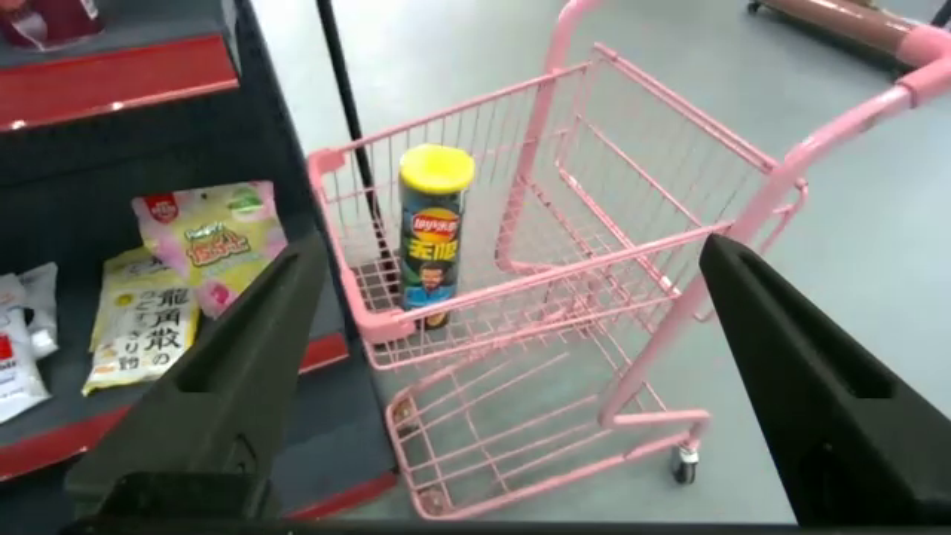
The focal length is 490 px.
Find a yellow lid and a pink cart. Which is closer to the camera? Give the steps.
Yellow lid: at (437, 168), depth ≈ 44.8 cm
Pink cart: at (618, 176), depth ≈ 188.2 cm
Depths: 44.8 < 188.2
Closer: yellow lid
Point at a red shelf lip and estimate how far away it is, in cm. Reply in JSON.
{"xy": [64, 89], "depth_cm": 37.2}
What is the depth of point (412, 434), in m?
1.068
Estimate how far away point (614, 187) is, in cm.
182.7
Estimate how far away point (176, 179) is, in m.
0.759
